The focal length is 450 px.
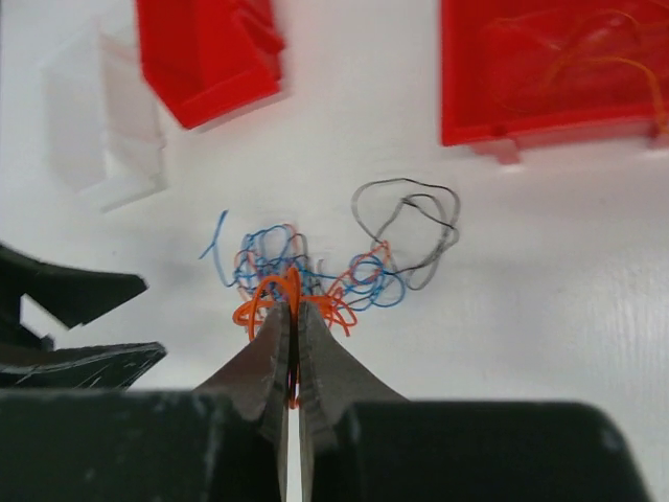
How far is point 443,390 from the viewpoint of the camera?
362 mm

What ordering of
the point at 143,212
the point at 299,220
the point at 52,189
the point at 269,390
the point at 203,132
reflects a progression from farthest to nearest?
the point at 52,189, the point at 143,212, the point at 203,132, the point at 299,220, the point at 269,390

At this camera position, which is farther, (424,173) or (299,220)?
(299,220)

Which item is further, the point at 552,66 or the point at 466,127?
the point at 552,66

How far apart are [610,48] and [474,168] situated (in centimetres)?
11.5

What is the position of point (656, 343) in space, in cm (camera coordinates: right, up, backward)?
(20.7, -6.0, -30.5)

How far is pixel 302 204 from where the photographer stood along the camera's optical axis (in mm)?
425

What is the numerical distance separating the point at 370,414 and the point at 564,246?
33.7 cm

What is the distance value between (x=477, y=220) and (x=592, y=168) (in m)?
0.082

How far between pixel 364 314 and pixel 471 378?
9.9cm

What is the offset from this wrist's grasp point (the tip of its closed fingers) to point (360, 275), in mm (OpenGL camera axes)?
(35, -2, -249)

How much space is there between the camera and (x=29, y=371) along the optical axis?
10.04 inches

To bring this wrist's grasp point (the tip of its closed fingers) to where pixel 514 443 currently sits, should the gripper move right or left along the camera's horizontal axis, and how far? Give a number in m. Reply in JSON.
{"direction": "right", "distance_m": 0.025}

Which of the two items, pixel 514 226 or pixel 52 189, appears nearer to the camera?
pixel 514 226

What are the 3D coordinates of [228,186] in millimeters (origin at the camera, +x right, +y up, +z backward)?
(-111, 67, -465)

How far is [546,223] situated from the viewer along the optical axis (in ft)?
1.099

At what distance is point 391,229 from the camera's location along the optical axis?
1.266 feet

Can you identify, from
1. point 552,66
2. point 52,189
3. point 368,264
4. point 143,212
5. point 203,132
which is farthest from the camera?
point 52,189

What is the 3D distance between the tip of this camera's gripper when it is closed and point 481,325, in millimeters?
241

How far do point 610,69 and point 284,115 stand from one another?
26.3cm

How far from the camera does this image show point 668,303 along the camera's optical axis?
0.994ft

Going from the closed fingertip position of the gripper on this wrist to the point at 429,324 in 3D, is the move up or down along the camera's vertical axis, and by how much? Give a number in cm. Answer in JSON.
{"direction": "down", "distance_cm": 4.0}

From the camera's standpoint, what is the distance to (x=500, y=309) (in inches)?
13.64

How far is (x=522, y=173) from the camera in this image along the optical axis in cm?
34.3

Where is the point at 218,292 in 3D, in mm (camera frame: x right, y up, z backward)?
(-122, -43, -467)

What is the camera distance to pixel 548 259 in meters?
0.334

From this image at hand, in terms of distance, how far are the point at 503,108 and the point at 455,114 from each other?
81mm
